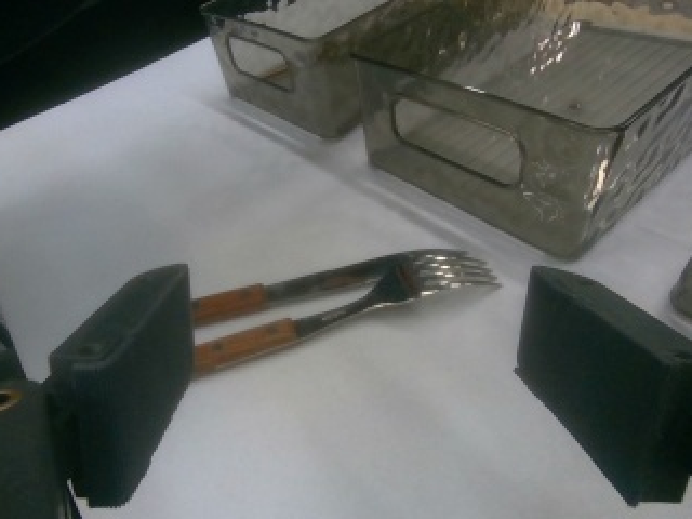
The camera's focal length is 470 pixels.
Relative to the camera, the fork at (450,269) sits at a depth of 23.7 cm.
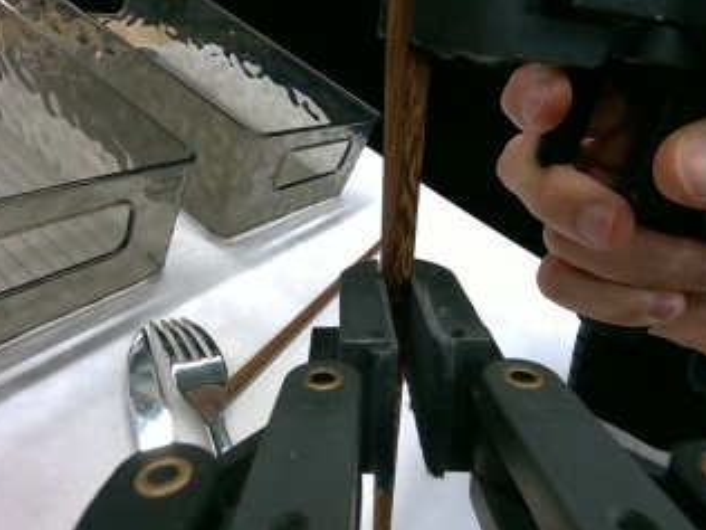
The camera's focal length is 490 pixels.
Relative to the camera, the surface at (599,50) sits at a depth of 8.2 cm.
